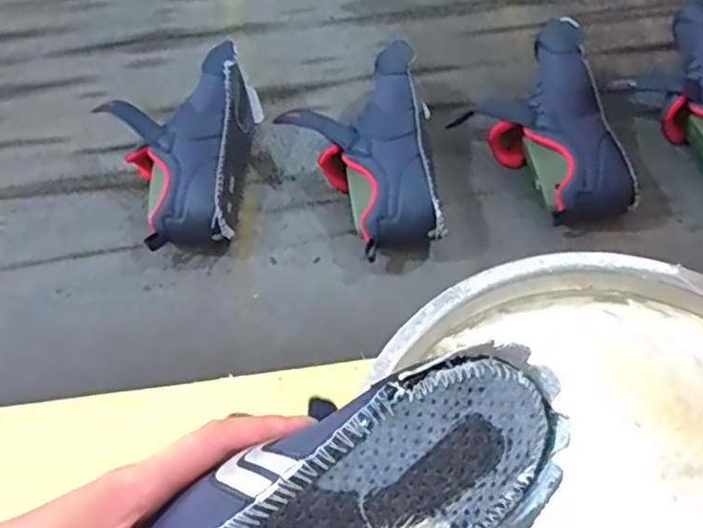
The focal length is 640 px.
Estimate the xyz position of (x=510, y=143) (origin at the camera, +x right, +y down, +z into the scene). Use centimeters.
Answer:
(16.8, -12.8, 68.0)

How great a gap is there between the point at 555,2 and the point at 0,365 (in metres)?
0.764

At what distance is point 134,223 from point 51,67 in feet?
0.931

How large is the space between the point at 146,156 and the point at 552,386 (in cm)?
48.0

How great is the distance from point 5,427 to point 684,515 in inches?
19.17

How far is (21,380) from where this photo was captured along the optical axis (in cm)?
57.2

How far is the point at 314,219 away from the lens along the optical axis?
0.656 m

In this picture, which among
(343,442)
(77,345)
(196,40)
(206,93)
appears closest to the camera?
(343,442)

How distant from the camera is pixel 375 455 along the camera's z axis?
26.3cm

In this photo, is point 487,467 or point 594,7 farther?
point 594,7

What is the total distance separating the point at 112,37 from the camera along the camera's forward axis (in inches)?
32.07

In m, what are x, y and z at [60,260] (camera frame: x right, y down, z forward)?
(-0.290, -0.003, 0.637)

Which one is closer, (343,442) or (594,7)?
(343,442)

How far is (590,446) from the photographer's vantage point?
418mm

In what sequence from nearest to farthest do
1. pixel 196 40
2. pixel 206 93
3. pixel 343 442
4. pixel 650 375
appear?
pixel 343 442 → pixel 650 375 → pixel 206 93 → pixel 196 40

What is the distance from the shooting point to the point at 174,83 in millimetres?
771

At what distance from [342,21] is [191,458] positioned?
67.1 centimetres

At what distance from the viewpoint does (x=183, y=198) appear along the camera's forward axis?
23.51 inches

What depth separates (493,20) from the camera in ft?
2.662

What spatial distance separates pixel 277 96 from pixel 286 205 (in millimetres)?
159

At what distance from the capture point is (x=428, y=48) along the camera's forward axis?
2.577 feet

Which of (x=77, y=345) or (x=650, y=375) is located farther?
(x=77, y=345)

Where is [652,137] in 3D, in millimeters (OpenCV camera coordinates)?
(335, -140, 714)
